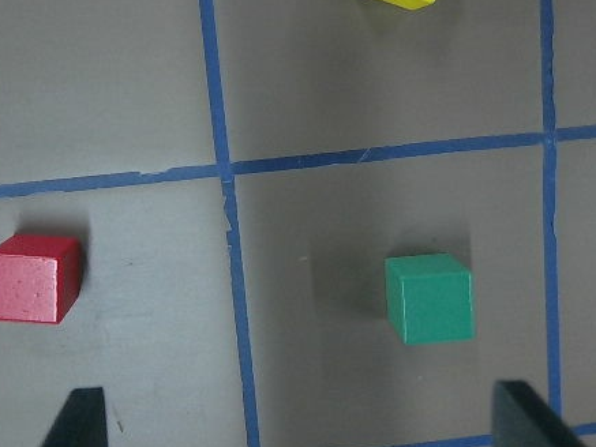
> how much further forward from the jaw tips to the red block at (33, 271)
25.7cm.
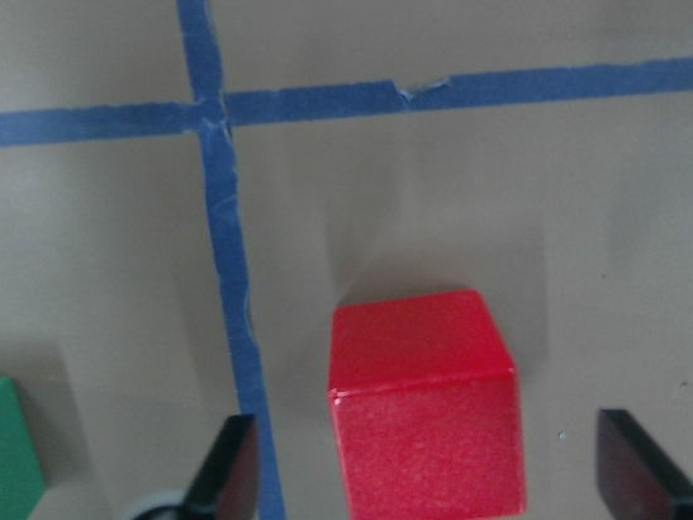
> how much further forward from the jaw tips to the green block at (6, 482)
2.3cm.
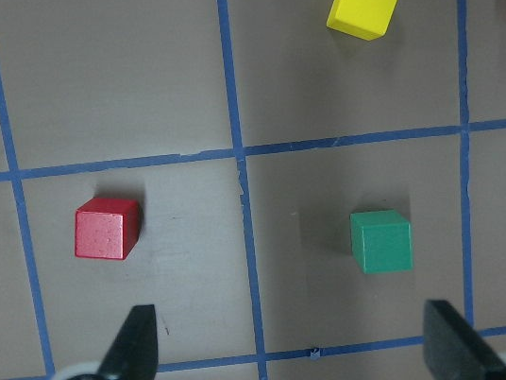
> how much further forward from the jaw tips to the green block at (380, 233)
26.6cm.
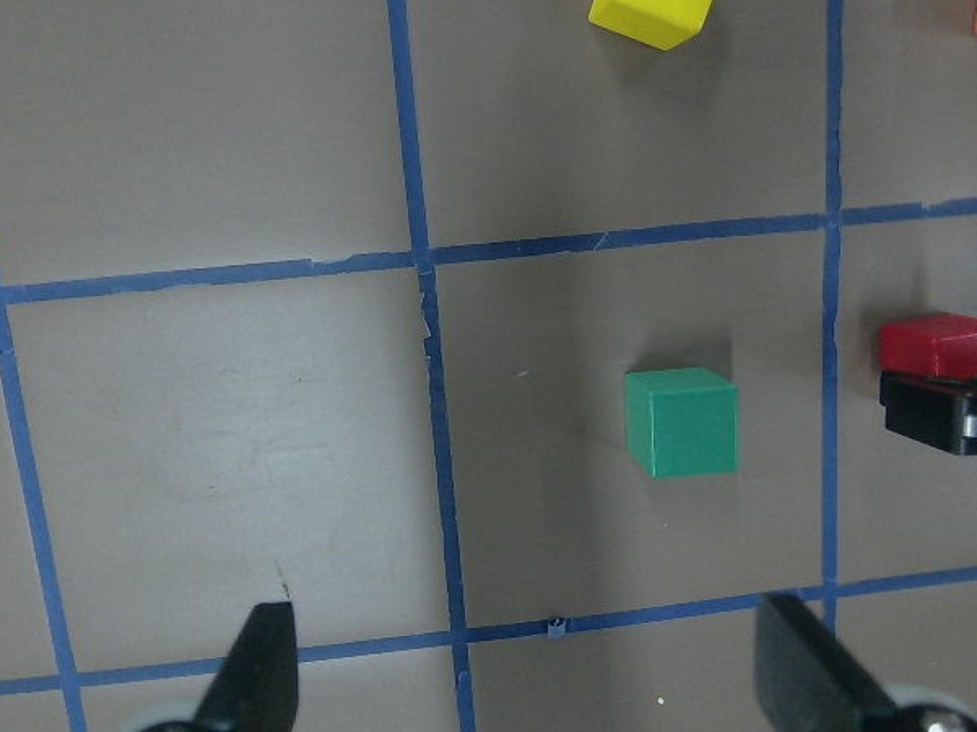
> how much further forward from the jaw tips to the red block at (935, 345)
25.7cm.
